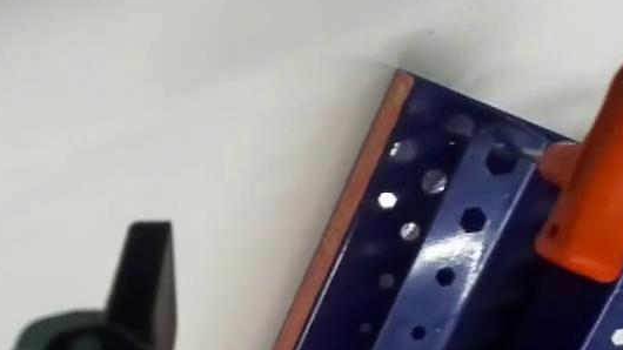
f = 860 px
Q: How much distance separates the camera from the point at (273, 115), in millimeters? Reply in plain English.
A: The estimated depth of the point at (273, 115) from the camera is 404 mm.
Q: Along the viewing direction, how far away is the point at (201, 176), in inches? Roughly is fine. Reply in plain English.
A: The distance between the lens and the point at (201, 176) is 16 in.
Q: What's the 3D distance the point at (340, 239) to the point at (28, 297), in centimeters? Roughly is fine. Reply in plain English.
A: The point at (28, 297) lies at a distance from the point at (340, 239) of about 15 cm.
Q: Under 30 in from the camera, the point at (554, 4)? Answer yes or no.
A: yes
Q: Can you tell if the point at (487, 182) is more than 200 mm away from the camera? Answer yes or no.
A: yes
